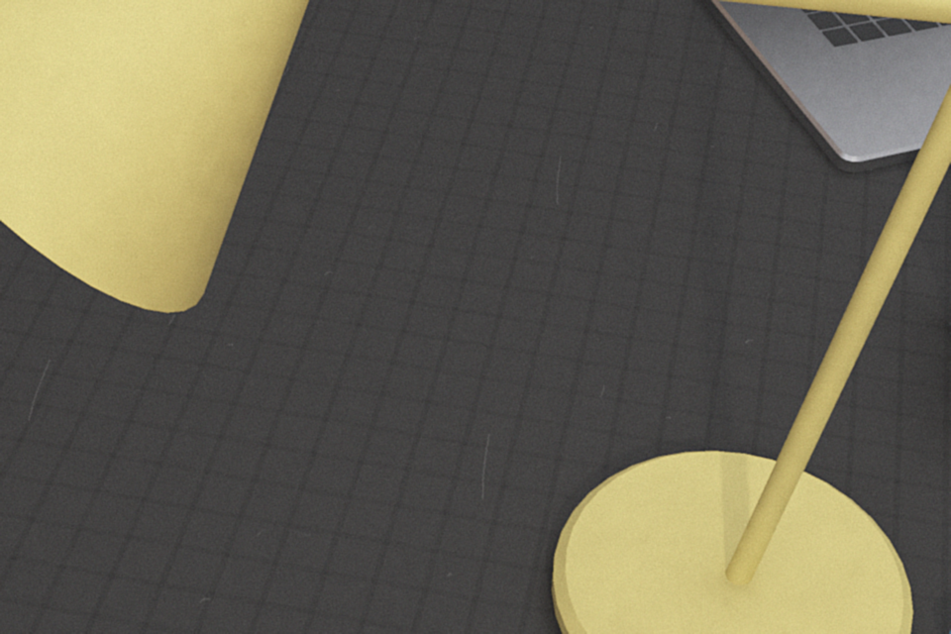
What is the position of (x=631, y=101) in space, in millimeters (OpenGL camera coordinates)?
(92, 127, -1102)

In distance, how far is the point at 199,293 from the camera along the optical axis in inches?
21.46

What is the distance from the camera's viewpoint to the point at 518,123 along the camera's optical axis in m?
1.081

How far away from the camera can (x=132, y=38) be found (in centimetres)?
49.1

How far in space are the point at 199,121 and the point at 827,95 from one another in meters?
0.658

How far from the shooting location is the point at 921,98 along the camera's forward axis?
3.595ft

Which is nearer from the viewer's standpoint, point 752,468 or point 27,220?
point 27,220

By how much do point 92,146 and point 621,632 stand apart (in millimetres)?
389

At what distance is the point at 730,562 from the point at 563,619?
78mm

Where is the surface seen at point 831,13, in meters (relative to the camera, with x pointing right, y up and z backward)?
(0.221, 0.188, -1.156)

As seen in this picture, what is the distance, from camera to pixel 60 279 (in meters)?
0.967

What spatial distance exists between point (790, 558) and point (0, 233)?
17.77 inches

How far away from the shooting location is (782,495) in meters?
0.781

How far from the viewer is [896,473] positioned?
892 mm

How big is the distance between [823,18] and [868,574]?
445 millimetres

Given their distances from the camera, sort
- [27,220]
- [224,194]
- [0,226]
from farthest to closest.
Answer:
[0,226] → [224,194] → [27,220]

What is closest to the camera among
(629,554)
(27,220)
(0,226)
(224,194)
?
(27,220)

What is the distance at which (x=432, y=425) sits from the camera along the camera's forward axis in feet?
2.960

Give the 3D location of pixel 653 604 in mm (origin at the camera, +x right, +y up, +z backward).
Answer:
(77, -124, -805)

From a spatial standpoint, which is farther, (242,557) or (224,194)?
(242,557)

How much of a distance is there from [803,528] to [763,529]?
0.054 metres

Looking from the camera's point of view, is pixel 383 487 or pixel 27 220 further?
pixel 383 487

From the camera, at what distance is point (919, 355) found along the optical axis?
0.953 metres
